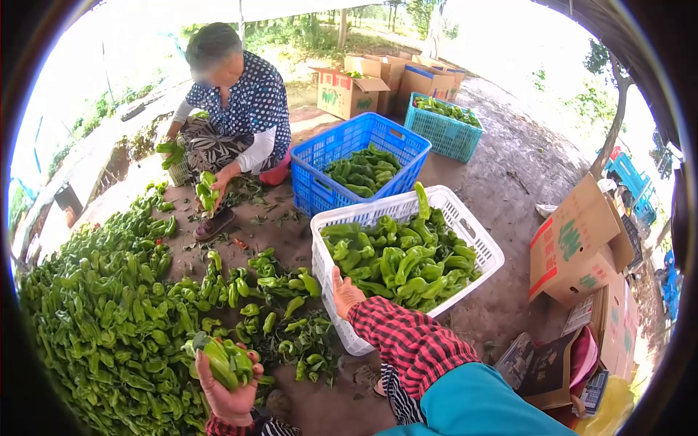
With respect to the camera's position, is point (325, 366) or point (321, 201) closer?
point (325, 366)

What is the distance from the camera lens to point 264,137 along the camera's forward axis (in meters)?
0.757

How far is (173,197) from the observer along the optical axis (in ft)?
3.463

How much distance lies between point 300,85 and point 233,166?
12.651ft

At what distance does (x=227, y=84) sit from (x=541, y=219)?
213.0cm

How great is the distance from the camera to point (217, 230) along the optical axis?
92.8 cm

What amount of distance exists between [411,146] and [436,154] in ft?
1.708

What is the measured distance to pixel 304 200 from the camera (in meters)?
0.992

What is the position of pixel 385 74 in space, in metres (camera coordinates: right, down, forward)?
(0.303, -1.196, 1.542)

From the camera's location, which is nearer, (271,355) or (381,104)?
(271,355)

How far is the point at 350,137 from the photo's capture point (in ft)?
3.874

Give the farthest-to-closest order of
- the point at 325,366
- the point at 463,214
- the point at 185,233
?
the point at 185,233 > the point at 463,214 > the point at 325,366

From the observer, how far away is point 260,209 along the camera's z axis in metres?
1.069

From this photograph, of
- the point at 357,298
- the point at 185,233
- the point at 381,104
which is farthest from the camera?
the point at 381,104

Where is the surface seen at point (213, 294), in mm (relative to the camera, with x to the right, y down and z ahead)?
(-544, 299, 740)

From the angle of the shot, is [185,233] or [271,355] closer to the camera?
[271,355]

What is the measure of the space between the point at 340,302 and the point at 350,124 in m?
0.938

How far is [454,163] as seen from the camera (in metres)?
1.532

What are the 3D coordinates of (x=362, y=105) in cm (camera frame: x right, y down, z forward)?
(11.0, -93.9, 166.6)

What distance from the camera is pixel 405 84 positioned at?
169.0 cm

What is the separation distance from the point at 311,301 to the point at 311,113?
1.635m

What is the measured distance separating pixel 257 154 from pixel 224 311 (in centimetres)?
62.7

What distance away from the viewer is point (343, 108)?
1634 millimetres
